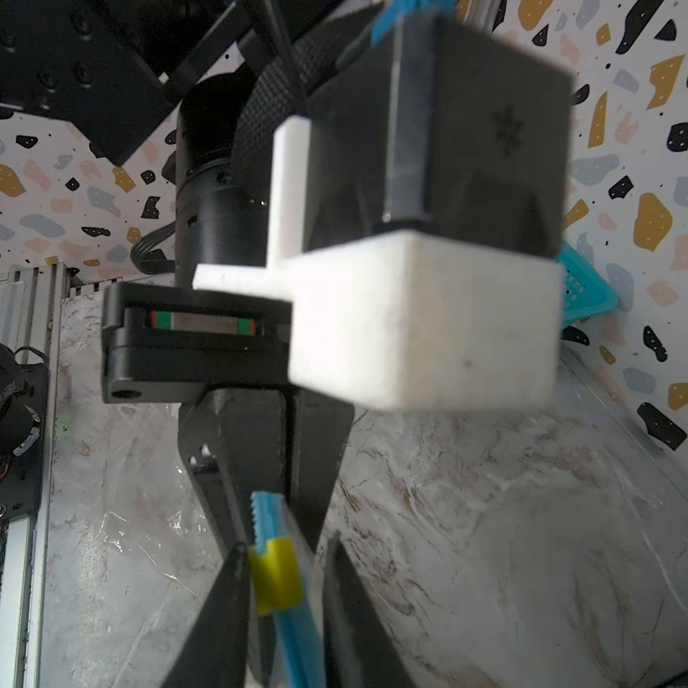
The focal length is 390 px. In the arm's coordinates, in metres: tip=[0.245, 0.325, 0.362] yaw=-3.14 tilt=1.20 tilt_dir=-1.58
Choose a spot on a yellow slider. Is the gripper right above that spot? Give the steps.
Yellow slider: pixel (276, 574)
Going straight down, the gripper lands at: (278, 671)
Error right in the picture ~ -0.003 m
Error up in the picture ~ -0.004 m
Picture right, in the arm's axes = (cos(yaw), sin(yaw)) = (cos(-3.14), sin(-3.14)) = (-1.000, -0.002)
Picture up, in the arm's axes = (-sin(yaw), cos(yaw)) = (0.002, -1.000)
Move = error right * picture right + error up * picture up = -0.003 * (-1.000, -0.002) + (-0.004) * (0.002, -1.000) = (0.003, 0.004) m
New position = tip + move = (0.245, 0.325) + (0.003, 0.004) = (0.248, 0.329) m
Length of the move = sqrt(0.003**2 + 0.004**2) = 0.005 m
Lined up (within 0.02 m)? 0.005 < 0.02, so yes
